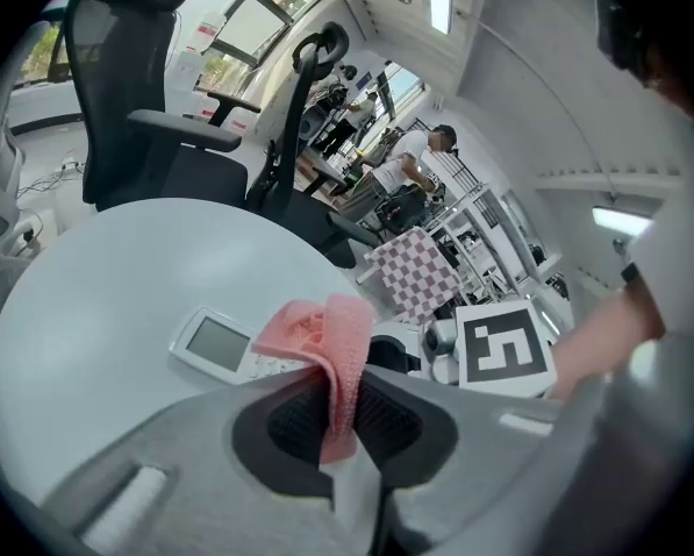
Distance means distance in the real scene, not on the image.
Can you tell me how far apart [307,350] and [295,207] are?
2.791 ft

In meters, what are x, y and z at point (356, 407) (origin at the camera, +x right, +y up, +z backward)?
(0.006, -0.079, -0.092)

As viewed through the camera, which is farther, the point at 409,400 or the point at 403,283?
the point at 403,283

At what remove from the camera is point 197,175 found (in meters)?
0.461

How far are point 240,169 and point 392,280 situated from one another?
1304 mm

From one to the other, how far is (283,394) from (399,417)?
52mm

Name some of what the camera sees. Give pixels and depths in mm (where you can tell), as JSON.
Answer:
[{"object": "pink cloth", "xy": [321, 335]}, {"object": "remote control", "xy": [215, 342], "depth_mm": 125}]

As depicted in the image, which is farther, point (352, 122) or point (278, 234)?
point (352, 122)

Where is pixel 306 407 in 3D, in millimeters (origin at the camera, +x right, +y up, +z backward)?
(-20, -66, -75)

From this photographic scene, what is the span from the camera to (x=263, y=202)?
2.073ft

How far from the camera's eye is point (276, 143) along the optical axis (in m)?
0.548

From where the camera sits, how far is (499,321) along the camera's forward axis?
11.3 cm

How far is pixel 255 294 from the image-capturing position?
0.190m

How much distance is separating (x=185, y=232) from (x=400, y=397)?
0.260 m

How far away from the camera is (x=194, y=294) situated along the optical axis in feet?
0.453

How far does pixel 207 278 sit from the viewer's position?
15.7 centimetres

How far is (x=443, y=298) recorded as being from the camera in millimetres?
1285

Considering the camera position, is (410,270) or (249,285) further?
(410,270)
